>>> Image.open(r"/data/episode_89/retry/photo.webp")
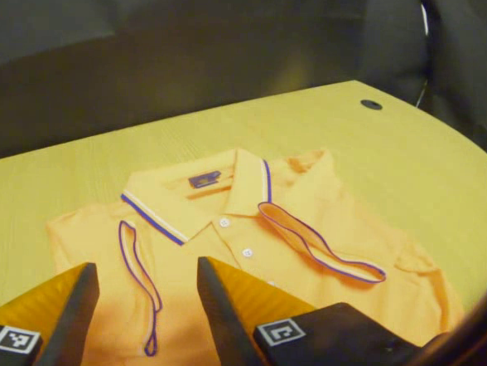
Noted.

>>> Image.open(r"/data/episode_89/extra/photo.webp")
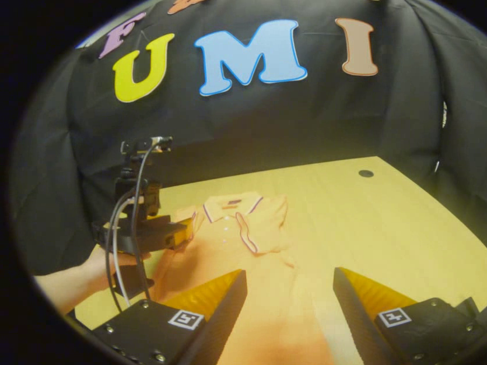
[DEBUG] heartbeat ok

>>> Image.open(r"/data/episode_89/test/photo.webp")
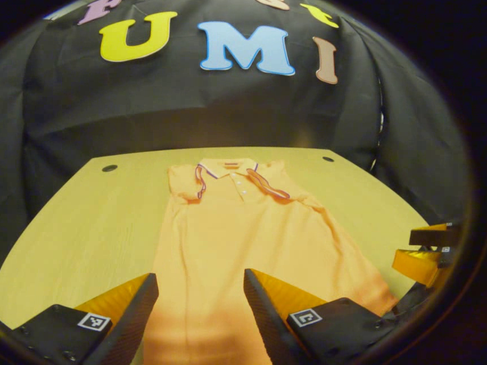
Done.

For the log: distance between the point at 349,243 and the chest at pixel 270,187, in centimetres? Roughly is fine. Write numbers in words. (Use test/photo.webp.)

twenty-three centimetres

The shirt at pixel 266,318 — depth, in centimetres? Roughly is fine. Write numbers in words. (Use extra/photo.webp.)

twenty-three centimetres

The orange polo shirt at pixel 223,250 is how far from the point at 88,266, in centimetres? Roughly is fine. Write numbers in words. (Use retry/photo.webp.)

thirteen centimetres

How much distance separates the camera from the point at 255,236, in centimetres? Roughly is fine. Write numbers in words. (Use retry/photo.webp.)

twenty-four centimetres

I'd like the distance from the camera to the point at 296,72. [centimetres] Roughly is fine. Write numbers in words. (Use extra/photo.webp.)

forty-eight centimetres

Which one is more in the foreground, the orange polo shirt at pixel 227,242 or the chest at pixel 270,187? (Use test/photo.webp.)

the orange polo shirt

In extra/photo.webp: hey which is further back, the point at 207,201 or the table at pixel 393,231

the point at 207,201

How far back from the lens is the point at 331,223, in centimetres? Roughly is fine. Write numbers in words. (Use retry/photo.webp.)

twenty-four centimetres

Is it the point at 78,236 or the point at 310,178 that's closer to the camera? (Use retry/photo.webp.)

the point at 78,236

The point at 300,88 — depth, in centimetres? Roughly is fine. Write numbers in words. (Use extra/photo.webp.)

fifty-two centimetres

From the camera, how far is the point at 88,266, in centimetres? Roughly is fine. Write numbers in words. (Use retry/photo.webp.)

twelve centimetres

